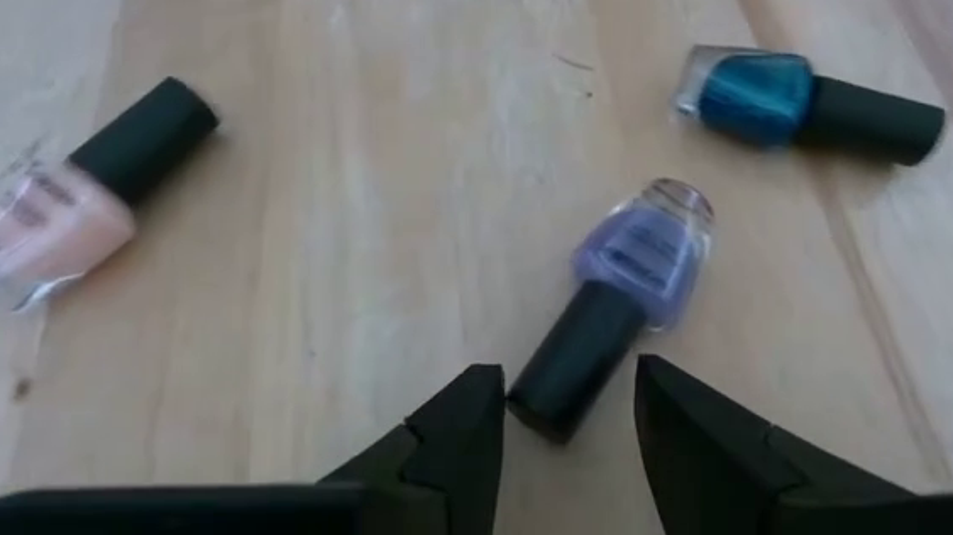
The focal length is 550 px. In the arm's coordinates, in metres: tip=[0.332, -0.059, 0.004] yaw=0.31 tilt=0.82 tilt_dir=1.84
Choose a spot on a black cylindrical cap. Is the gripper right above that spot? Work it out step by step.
Black cylindrical cap: pixel (566, 375)
Spot straight below the gripper: (566, 374)
Offset right in the image ≈ 0.000 m
Offset up in the image ≈ 0.000 m
Image right, in the arm's axes = (cos(yaw), sin(yaw)) = (cos(0.31), sin(0.31)) = (0.952, 0.305)
Image up, in the arm's axes = (-sin(yaw), cos(yaw)) = (-0.305, 0.952)
Move = offset right × image right + offset up × image up = 0.000 × (0.952, 0.305) + 0.000 × (-0.305, 0.952) = (0.000, 0.000) m
Goal = tip + move = (0.332, -0.059) + (0.000, 0.000) = (0.332, -0.059) m
Distance to move = √(0.000² + 0.000²) = 0.000 m
Lined up (within 0.02 m)? 0.000 < 0.02, so yes
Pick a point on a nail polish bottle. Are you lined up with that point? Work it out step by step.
Nail polish bottle: pixel (58, 224)
Spot straight below the gripper: (566, 374)
Offset right in the image ≈ -0.108 m
Offset up in the image ≈ 0.030 m
Image right, in the arm's axes = (cos(yaw), sin(yaw)) = (cos(0.31), sin(0.31)) = (0.952, 0.305)
Image up, in the arm's axes = (-sin(yaw), cos(yaw)) = (-0.305, 0.952)
Move = offset right × image right + offset up × image up = -0.108 × (0.952, 0.305) + 0.030 × (-0.305, 0.952) = (-0.112, -0.004) m
Goal = tip + move = (0.332, -0.059) + (-0.112, -0.004) = (0.220, -0.063) m
Distance to move = √((-0.112)² + (-0.004)²) = 0.112 m
Lined up (within 0.02 m)? 0.112 ≥ 0.02, so no
